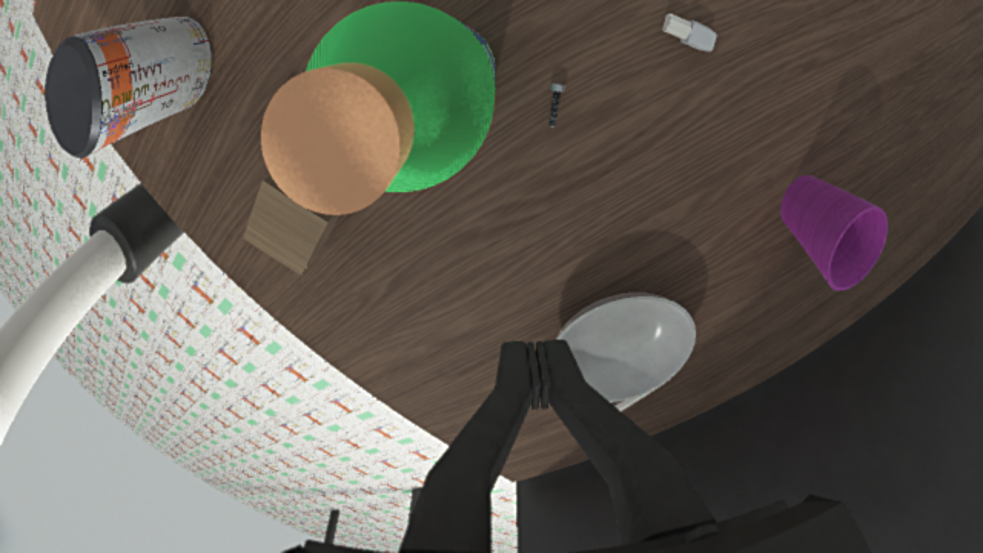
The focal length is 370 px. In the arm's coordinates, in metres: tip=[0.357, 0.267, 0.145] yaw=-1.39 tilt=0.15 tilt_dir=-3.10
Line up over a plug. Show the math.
Plug: pixel (690, 33)
Spot straight below the gripper: (512, 160)
Gap right in the picture ≈ 0.108 m
Gap up in the picture ≈ 0.093 m
Picture right, in the arm's axes = (cos(yaw), sin(yaw)) = (cos(-1.39), sin(-1.39)) = (0.180, -0.984)
Picture up, in the arm's axes = (-sin(yaw), cos(yaw)) = (0.984, 0.180)
Move = gap right · picture right + gap up · picture up = 0.108 · (0.180, -0.984) + 0.093 · (0.984, 0.180) = (0.111, -0.090) m
Target = tip + move = (0.357, 0.267) + (0.111, -0.090) = (0.468, 0.177) m
Length of the move = √(0.111² + (-0.090)²) = 0.143 m
Lined up already (within 0.02 m)? 0.143 ≥ 0.02, so no
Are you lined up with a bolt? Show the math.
Bolt: pixel (555, 102)
Spot straight below the gripper: (512, 160)
Gap right in the picture ≈ 0.026 m
Gap up in the picture ≈ 0.040 m
Picture right, in the arm's axes = (cos(yaw), sin(yaw)) = (cos(-1.39), sin(-1.39)) = (0.180, -0.984)
Picture up, in the arm's axes = (-sin(yaw), cos(yaw)) = (0.984, 0.180)
Move = gap right · picture right + gap up · picture up = 0.026 · (0.180, -0.984) + 0.040 · (0.984, 0.180) = (0.044, -0.018) m
Target = tip + move = (0.357, 0.267) + (0.044, -0.018) = (0.401, 0.249) m
Length of the move = √(0.044² + (-0.018)²) = 0.048 m
Lined up (within 0.02 m)? 0.048 ≥ 0.02, so no
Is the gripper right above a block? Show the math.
Block: pixel (286, 228)
Spot straight below the gripper: (512, 160)
Gap right in the picture ≈ -0.142 m
Gap up in the picture ≈ -0.018 m
Picture right, in the arm's axes = (cos(yaw), sin(yaw)) = (cos(-1.39), sin(-1.39)) = (0.180, -0.984)
Picture up, in the arm's axes = (-sin(yaw), cos(yaw)) = (0.984, 0.180)
Move = gap right · picture right + gap up · picture up = -0.142 · (0.180, -0.984) + (-0.018) · (0.984, 0.180) = (-0.043, 0.136) m
Target = tip + move = (0.357, 0.267) + (-0.043, 0.136) = (0.314, 0.403) m
Length of the move = √((-0.043)² + 0.136²) = 0.143 m
Lined up (within 0.02 m)? 0.143 ≥ 0.02, so no
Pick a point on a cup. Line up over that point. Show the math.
Cup: pixel (825, 226)
Spot straight below the gripper: (512, 160)
Gap right in the picture ≈ 0.221 m
Gap up in the picture ≈ -0.011 m
Picture right, in the arm's axes = (cos(yaw), sin(yaw)) = (cos(-1.39), sin(-1.39)) = (0.180, -0.984)
Picture up, in the arm's axes = (-sin(yaw), cos(yaw)) = (0.984, 0.180)
Move = gap right · picture right + gap up · picture up = 0.221 · (0.180, -0.984) + (-0.011) · (0.984, 0.180) = (0.029, -0.219) m
Target = tip + move = (0.357, 0.267) + (0.029, -0.219) = (0.386, 0.048) m
Length of the move = √(0.029² + (-0.219)²) = 0.221 m
Lined up already (within 0.02 m)? 0.221 ≥ 0.02, so no
